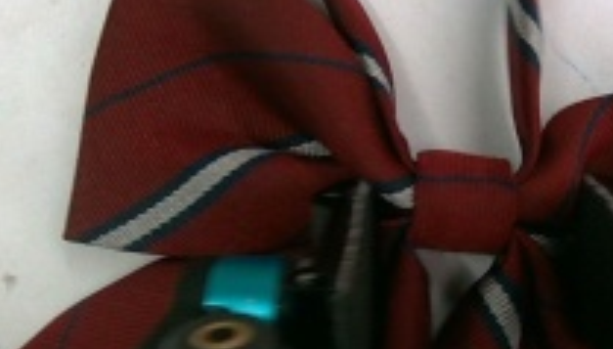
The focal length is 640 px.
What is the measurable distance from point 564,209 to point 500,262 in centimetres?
1.2

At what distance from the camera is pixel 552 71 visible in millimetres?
110

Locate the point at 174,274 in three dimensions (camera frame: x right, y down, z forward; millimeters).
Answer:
(-19, 15, 98)

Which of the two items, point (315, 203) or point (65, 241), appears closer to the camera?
point (315, 203)

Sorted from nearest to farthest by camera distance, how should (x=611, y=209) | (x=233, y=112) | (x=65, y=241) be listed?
(x=611, y=209)
(x=233, y=112)
(x=65, y=241)

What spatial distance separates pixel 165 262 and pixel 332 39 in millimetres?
41

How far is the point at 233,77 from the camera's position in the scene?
97mm

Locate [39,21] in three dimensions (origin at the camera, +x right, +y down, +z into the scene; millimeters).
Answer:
(-48, -28, 127)

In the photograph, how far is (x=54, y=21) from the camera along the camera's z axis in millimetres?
126

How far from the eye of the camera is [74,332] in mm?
99

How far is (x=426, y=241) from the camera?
91 millimetres

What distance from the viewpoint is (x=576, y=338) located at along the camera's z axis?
0.083 m

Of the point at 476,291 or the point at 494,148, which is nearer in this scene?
the point at 476,291

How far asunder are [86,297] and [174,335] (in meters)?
0.049

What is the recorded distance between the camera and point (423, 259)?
0.093 meters

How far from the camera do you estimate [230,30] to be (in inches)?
3.76

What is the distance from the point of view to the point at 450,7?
11.5 centimetres

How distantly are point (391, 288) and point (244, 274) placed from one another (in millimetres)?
22

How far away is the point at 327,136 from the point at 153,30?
0.030 m

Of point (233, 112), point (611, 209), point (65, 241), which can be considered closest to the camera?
point (611, 209)

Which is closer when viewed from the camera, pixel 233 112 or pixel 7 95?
pixel 233 112

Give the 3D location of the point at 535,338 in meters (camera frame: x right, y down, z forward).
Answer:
(0.032, 0.023, 0.086)
